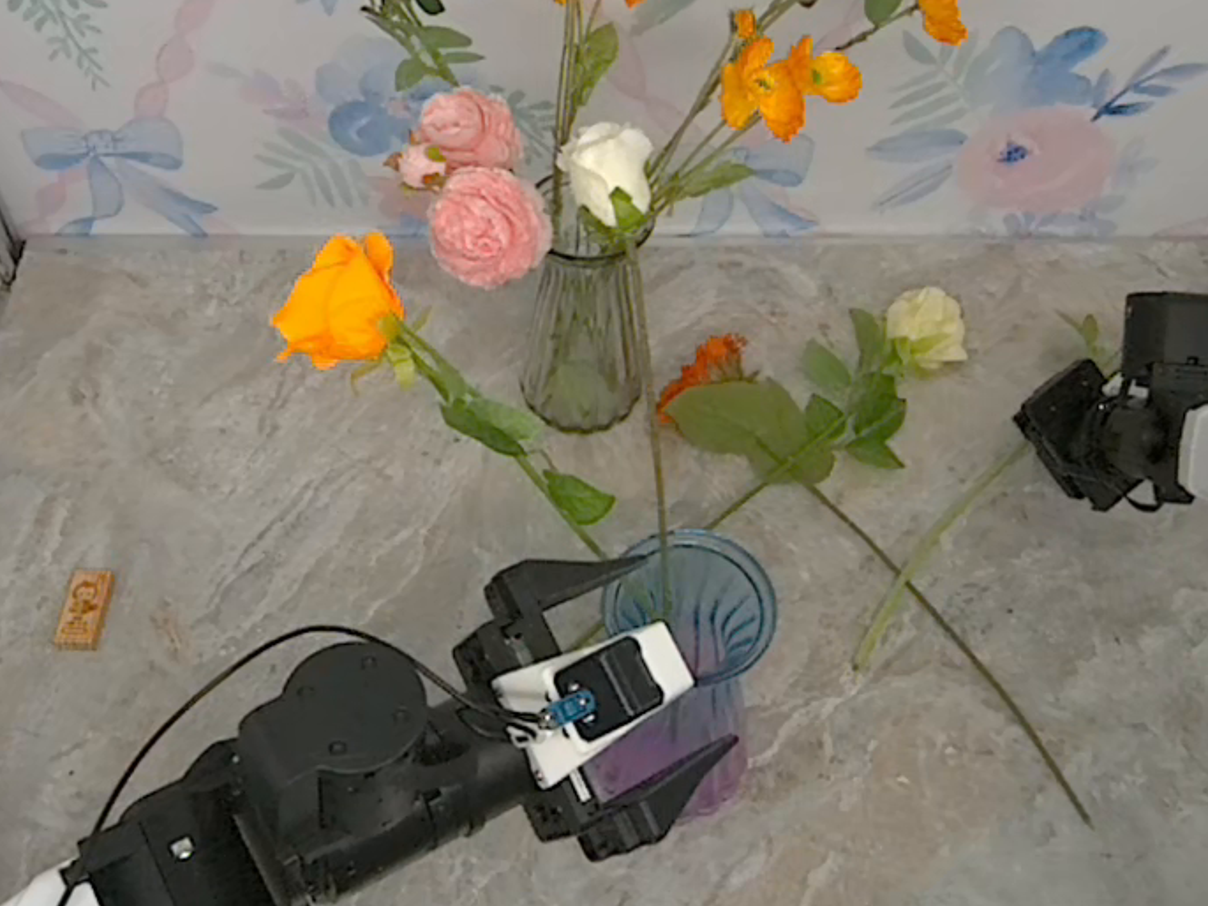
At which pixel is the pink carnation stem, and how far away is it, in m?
(485, 228), 0.776 m
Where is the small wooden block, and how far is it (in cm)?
(89, 610), 97.9 cm
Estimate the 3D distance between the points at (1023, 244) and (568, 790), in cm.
86.8
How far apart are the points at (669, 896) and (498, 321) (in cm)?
51.2
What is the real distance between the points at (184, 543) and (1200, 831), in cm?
76.2
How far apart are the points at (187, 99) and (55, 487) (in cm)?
34.8
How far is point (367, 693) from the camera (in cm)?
51.7
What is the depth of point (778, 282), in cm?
121.7
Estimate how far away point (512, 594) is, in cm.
60.8
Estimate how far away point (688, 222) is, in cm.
126.0
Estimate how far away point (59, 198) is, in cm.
123.6
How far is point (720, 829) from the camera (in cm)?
89.0
